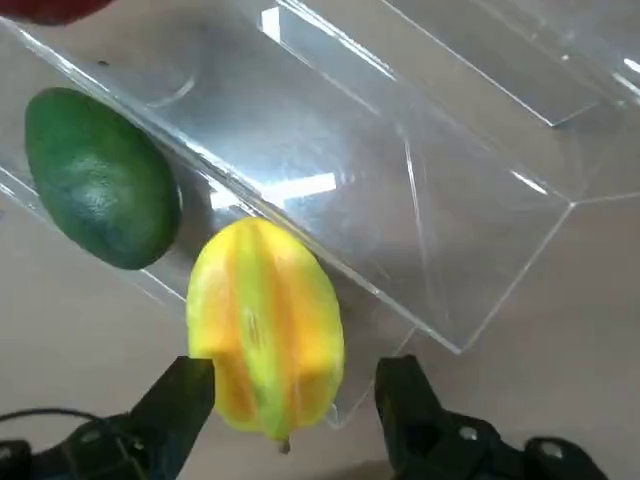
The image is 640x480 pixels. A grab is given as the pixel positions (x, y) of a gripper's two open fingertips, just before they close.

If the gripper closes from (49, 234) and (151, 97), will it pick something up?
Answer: Yes

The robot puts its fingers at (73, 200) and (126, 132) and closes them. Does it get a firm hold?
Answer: No

